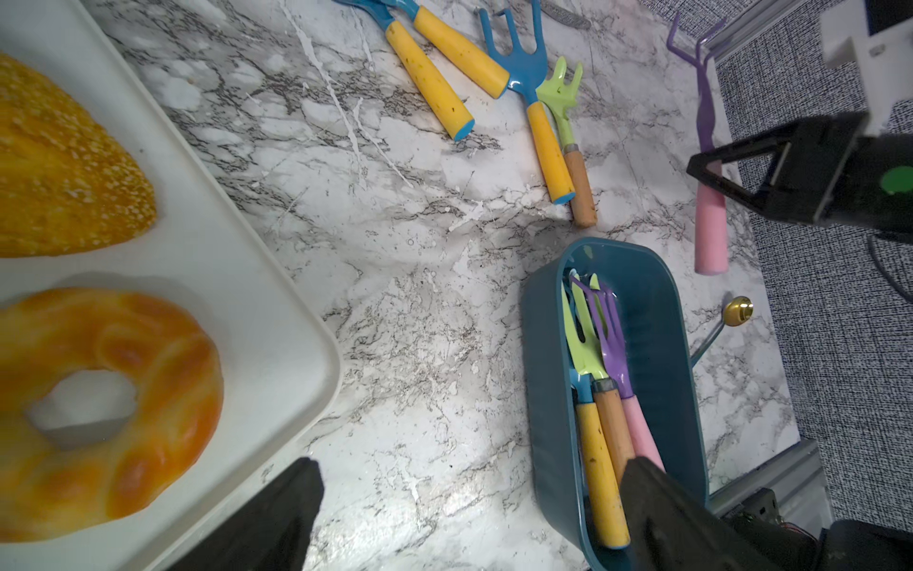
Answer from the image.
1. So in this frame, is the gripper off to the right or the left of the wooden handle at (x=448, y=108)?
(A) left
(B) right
B
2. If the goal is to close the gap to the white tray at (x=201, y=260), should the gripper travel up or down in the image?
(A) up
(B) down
A
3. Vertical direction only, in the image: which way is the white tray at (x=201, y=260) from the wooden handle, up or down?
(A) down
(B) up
A
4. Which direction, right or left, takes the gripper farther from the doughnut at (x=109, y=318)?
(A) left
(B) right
B
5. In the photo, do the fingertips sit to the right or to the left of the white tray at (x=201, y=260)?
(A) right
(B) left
A
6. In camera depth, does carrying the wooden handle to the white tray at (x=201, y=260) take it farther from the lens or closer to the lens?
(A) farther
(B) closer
B
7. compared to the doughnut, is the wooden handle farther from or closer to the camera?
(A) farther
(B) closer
A
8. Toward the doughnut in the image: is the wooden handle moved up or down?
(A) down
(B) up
A
